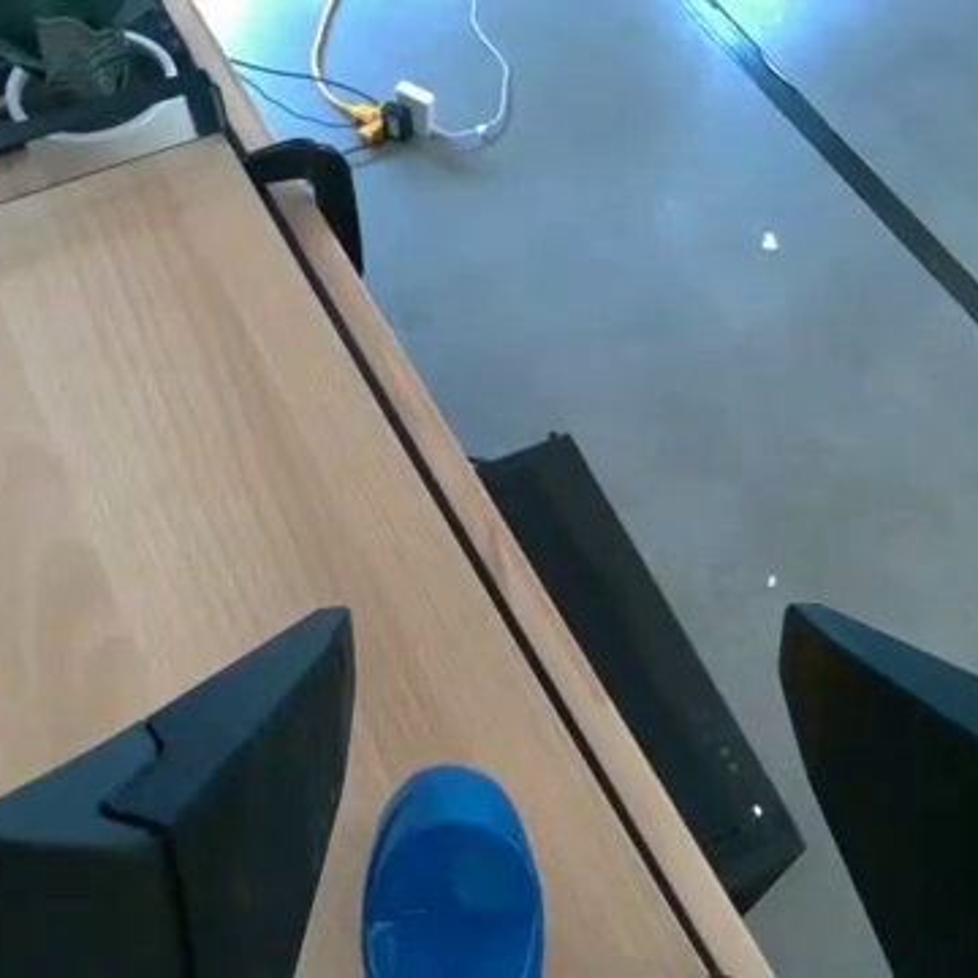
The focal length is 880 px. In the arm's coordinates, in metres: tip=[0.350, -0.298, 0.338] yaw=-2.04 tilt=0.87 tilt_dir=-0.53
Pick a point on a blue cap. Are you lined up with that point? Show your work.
Blue cap: pixel (455, 884)
Spot straight below the gripper: (510, 800)
Error right in the picture ≈ -0.013 m
Error up in the picture ≈ -0.019 m
Picture right, in the arm's axes = (cos(yaw), sin(yaw)) = (cos(-2.04), sin(-2.04)) = (-0.452, -0.892)
Picture up, in the arm's axes = (-sin(yaw), cos(yaw)) = (0.892, -0.452)
Move = error right × picture right + error up × picture up = -0.013 × (-0.452, -0.892) + (-0.019) × (0.892, -0.452) = (-0.011, 0.020) m
Goal = tip + move = (0.350, -0.298) + (-0.011, 0.020) = (0.339, -0.278) m
Distance to move = √((-0.011)² + 0.020²) = 0.023 m
Lined up (within 0.02 m)? 0.023 ≥ 0.02, so no
